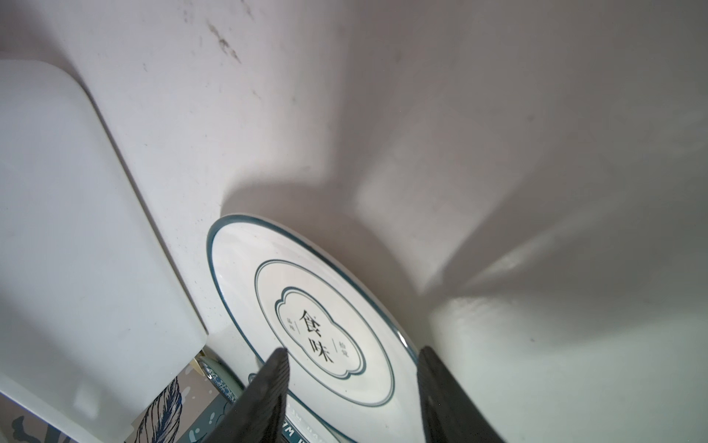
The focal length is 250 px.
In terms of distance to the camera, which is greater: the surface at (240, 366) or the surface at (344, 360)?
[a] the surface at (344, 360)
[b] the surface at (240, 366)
b
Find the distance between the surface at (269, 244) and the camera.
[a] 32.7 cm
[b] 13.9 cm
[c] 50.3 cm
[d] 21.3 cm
b
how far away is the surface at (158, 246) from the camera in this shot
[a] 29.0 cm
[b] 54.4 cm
a
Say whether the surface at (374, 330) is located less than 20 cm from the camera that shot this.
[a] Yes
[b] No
a
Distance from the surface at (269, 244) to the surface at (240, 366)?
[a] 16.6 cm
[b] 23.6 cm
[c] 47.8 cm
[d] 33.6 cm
d
